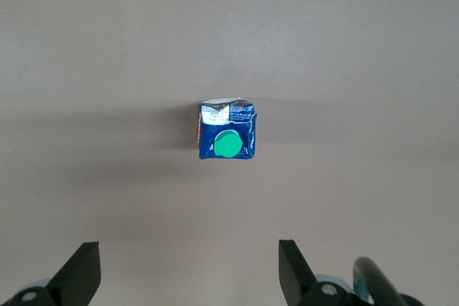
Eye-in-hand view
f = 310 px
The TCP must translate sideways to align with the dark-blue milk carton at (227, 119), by 34 mm right.
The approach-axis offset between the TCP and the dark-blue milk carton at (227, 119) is 206 mm.
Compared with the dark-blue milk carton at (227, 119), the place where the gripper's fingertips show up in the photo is lower.
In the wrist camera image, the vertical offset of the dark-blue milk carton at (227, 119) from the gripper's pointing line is 54 mm up.
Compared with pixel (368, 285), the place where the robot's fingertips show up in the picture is higher.
